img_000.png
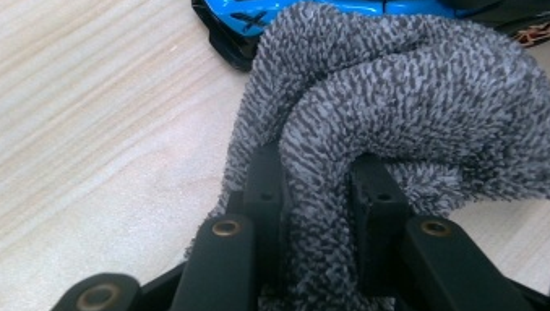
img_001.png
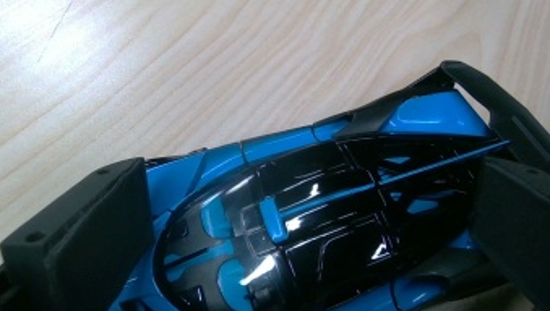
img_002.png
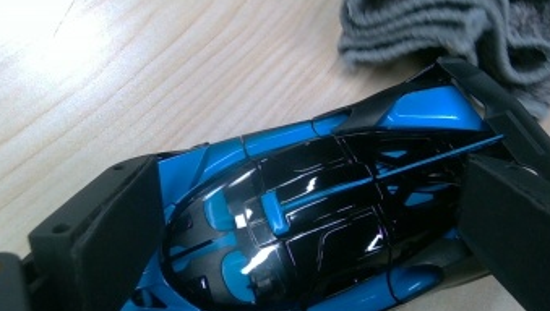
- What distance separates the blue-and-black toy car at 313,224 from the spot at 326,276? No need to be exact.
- 13 mm
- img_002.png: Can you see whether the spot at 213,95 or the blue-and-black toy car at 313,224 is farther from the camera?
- the spot at 213,95
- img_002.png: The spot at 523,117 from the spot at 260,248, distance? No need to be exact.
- 93 mm
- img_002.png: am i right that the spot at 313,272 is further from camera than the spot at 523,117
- nope
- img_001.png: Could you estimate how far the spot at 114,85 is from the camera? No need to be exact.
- 149 mm
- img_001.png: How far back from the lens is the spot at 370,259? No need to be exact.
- 86 mm
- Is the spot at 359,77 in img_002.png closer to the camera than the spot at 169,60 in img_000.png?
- nope
